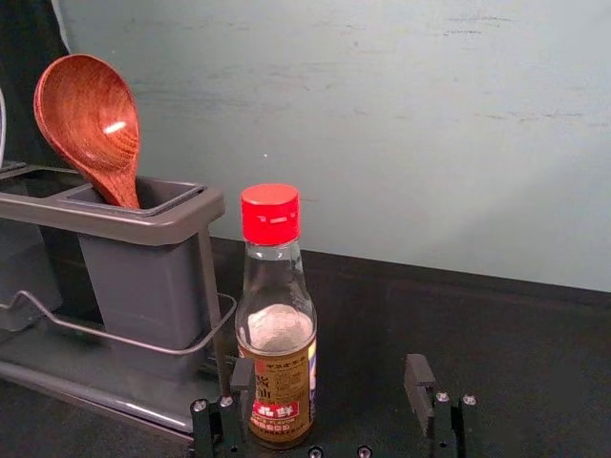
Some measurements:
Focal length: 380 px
1. Find the distance between the bottle near x=278, y=334 and the camera. In m, please. Digits only.
0.202
2. Is the spot at x=581, y=115 at less than 0.8 meters from the camera?
yes
3. Distance from camera to the spot at x=579, y=442: does it exceed 0.1 meters?
yes
4. From the camera, how far is the spot at x=490, y=397? In m, please. Digits only.
0.292
5. Hey, which is nearer the camera, the spot at x=567, y=382 or the spot at x=195, y=48?
spot at x=567, y=382
